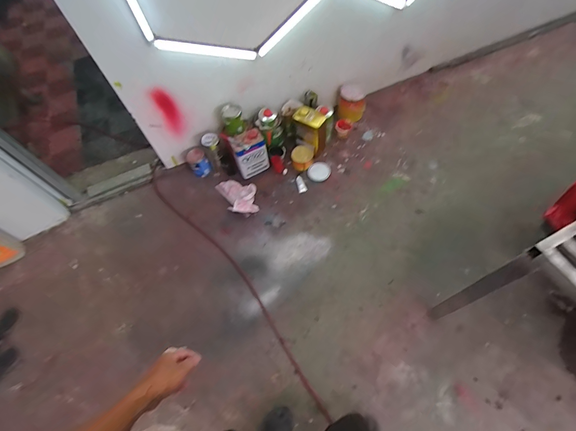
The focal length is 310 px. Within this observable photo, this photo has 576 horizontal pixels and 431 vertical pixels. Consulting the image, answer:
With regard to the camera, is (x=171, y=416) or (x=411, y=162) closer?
(x=171, y=416)

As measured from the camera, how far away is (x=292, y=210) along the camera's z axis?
1653 millimetres

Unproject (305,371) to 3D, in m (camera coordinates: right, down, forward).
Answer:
(0.073, 0.654, 1.280)

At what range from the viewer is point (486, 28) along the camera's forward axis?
2.051 metres

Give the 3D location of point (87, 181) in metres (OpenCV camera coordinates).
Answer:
(-1.282, -0.221, 1.963)

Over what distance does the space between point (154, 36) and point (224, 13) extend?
0.337 meters

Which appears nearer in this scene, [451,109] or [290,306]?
[290,306]

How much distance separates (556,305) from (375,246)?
30.82 inches

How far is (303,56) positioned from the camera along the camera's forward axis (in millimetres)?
1624

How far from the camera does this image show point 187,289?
1453mm

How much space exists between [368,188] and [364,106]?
557 millimetres

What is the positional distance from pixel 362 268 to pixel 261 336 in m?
0.577

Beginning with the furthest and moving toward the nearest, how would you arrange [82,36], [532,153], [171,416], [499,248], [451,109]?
[451,109]
[532,153]
[499,248]
[171,416]
[82,36]

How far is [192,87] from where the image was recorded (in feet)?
4.903

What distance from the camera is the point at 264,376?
4.229 feet

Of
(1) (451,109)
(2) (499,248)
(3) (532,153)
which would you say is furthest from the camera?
(1) (451,109)

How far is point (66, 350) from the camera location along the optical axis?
1.435 meters

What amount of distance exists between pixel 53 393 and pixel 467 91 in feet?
9.421

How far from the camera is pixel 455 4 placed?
1.796 m

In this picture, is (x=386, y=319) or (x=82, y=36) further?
(x=386, y=319)

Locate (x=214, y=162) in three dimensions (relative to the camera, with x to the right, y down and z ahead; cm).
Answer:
(-41.8, -30.1, 173.1)

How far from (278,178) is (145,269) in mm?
856

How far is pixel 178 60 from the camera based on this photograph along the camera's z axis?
4.322 feet
